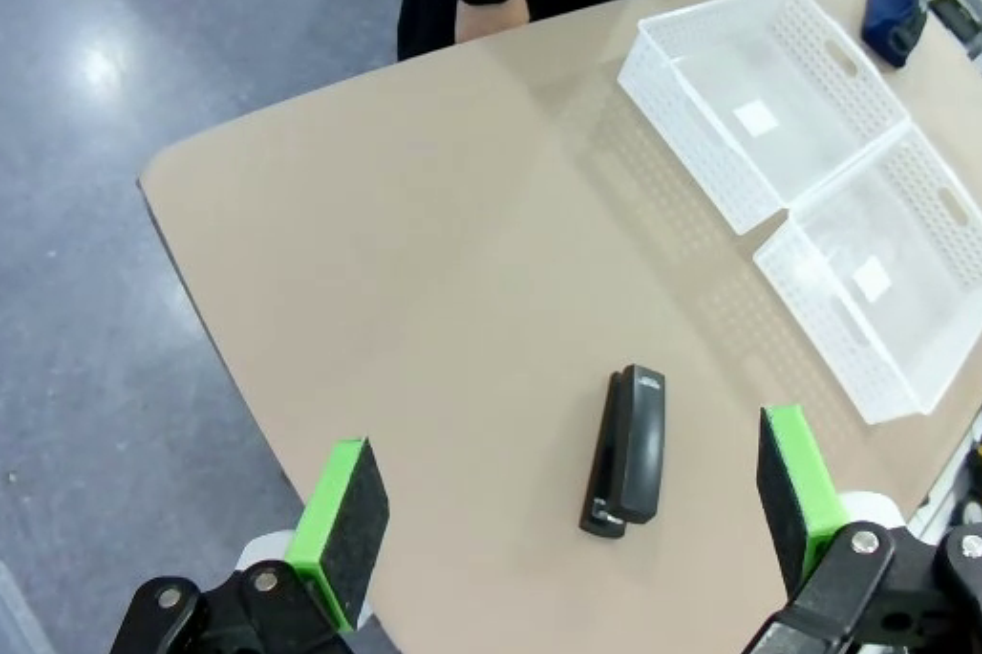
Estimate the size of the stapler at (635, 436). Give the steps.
Actual size ≈ 12.1 cm
Opposite edges: (614, 538), (649, 369)
Size in pixels = √((649 - 614)² + (538 - 369)²) = 173 px
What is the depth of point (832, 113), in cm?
74.2
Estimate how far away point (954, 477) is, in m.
0.737
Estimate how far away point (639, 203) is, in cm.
59.3
